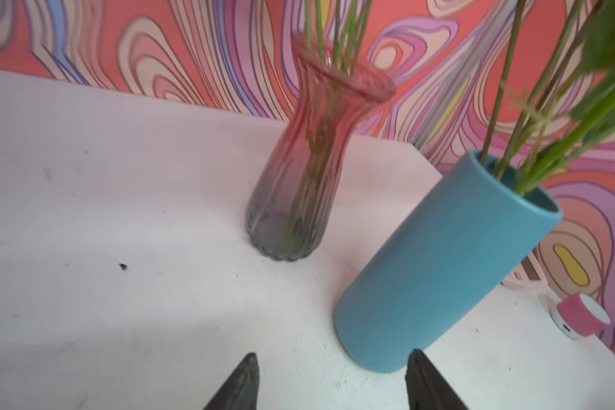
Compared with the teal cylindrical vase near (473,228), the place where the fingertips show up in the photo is lower.
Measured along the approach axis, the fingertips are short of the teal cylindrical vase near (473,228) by 3in.
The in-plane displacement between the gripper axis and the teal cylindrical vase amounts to 4in right and 0in up.
